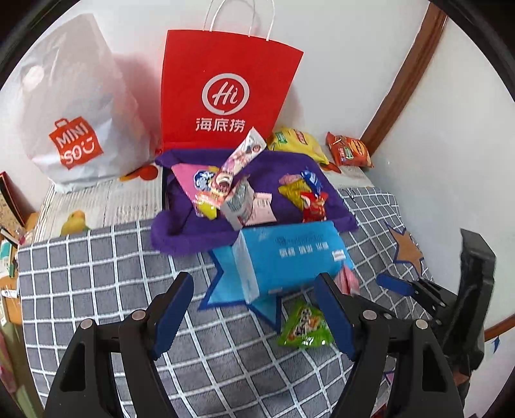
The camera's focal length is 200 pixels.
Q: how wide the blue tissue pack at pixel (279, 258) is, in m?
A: 0.084 m
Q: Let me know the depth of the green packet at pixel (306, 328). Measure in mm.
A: 216 mm
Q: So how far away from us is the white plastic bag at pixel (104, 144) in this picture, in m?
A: 0.235 m
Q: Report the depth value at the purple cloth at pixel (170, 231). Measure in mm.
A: 243 mm
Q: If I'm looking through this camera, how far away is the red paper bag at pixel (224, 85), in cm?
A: 27.5 cm
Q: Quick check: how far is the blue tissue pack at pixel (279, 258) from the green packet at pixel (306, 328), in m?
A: 0.097 m
